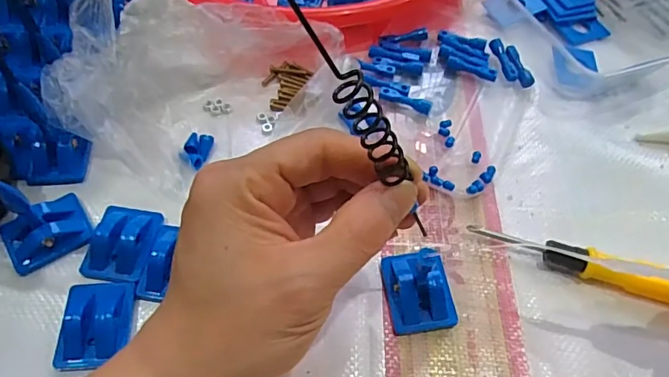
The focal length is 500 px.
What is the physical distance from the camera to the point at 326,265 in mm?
178

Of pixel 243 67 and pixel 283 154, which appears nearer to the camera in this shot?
pixel 283 154

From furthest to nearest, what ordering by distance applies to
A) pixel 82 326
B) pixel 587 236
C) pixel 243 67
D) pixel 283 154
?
pixel 243 67, pixel 587 236, pixel 82 326, pixel 283 154

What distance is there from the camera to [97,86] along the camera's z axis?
29.5 centimetres

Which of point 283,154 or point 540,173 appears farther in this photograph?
point 540,173

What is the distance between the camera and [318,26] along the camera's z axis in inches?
13.58

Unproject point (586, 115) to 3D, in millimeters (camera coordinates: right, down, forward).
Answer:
(180, -52, 357)

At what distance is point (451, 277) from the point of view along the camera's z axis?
0.285 metres

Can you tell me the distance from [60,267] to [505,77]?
1.049 ft

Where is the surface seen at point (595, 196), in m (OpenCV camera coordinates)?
(0.166, 0.005, 0.318)

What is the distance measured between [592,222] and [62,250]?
316 mm

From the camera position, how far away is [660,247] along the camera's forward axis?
11.81 inches

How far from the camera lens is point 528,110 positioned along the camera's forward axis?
1.173 ft

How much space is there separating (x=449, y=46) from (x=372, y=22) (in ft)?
0.224

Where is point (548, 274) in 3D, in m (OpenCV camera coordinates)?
(0.123, 0.050, 0.288)

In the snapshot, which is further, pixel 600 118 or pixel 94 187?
pixel 600 118

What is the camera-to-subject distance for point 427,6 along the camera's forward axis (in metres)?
0.408

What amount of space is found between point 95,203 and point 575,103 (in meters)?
0.334

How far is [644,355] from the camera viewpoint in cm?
26.6

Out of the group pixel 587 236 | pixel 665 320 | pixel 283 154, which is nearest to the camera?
pixel 283 154

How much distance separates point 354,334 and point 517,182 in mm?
147

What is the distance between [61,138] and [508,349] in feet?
0.947

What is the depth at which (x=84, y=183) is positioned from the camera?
0.313m
